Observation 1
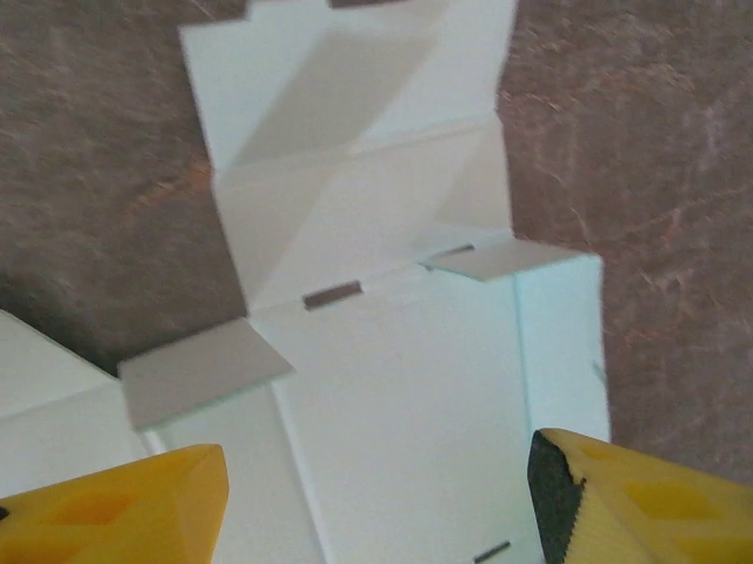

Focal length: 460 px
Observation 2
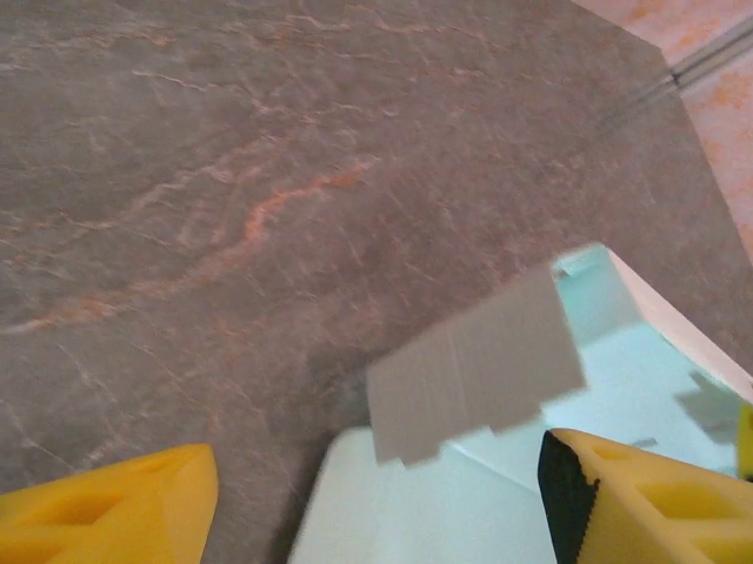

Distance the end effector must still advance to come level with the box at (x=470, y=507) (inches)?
About 3.4 inches along the axis.
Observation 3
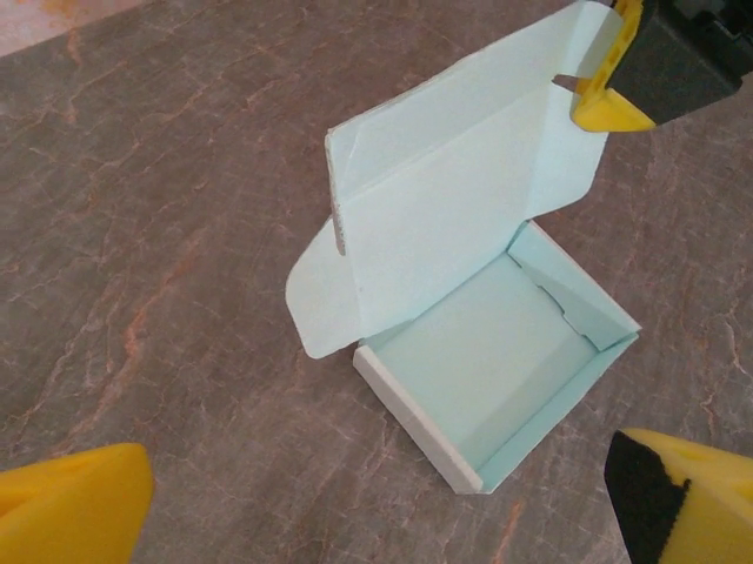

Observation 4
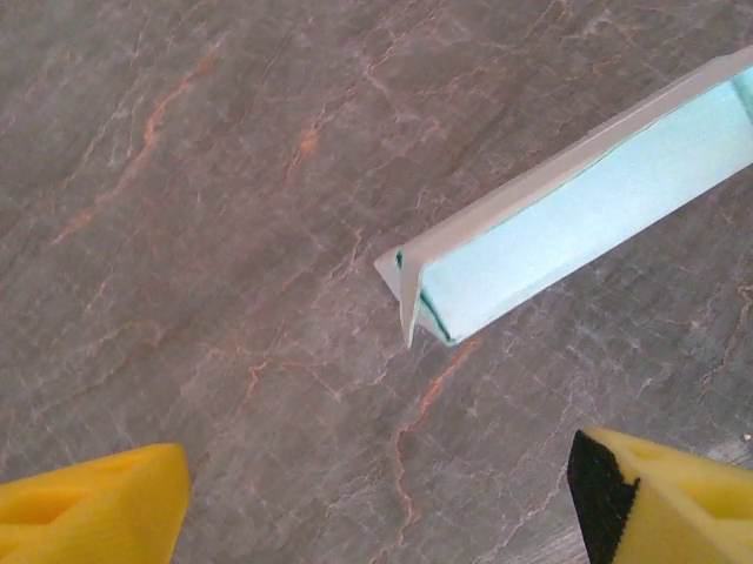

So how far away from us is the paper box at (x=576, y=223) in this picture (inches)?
6.7 inches, roughly.
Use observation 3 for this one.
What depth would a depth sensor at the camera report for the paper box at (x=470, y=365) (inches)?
Somewhere near 12.2 inches.
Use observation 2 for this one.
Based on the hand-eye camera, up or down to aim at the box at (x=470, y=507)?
Camera frame says down.
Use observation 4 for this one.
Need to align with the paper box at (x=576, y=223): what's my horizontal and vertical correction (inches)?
2.9 inches to the right and 0.7 inches up in the gripper's frame.
